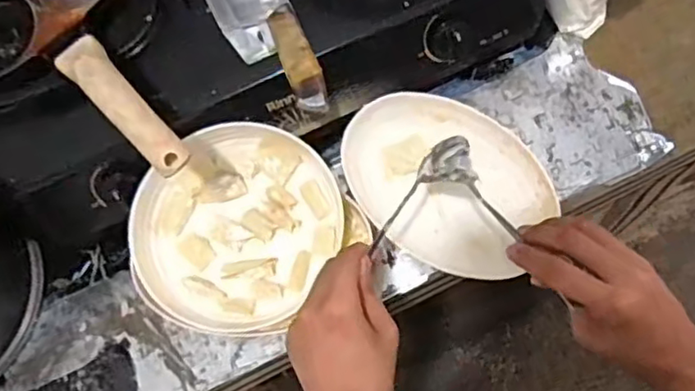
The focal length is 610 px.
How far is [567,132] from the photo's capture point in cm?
63.5

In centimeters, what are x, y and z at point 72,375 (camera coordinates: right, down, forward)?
(-26.8, 18.0, 67.1)

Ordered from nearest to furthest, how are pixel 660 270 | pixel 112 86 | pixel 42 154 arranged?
pixel 112 86, pixel 42 154, pixel 660 270

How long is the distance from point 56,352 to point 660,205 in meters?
1.246

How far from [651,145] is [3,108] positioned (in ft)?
2.103

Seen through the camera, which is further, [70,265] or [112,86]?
[70,265]

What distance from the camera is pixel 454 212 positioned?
0.629 meters

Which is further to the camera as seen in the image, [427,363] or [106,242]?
[427,363]

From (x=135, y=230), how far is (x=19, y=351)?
0.679 ft

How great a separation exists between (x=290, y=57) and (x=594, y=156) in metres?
0.327

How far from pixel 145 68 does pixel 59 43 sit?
0.090m

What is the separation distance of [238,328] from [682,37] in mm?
560

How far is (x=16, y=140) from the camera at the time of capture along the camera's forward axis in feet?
2.158

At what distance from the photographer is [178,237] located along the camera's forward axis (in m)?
0.624

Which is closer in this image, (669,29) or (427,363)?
(669,29)

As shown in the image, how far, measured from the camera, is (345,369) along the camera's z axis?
0.422 meters

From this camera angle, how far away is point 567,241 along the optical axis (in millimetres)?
383

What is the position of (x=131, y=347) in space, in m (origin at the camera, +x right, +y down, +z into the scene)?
(-0.212, 0.153, 0.668)

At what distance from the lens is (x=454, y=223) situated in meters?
0.626

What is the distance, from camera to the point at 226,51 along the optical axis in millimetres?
617

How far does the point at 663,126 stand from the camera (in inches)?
24.19

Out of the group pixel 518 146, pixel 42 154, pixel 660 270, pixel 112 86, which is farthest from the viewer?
pixel 660 270

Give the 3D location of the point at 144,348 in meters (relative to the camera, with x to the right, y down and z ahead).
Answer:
(-0.199, 0.155, 0.666)
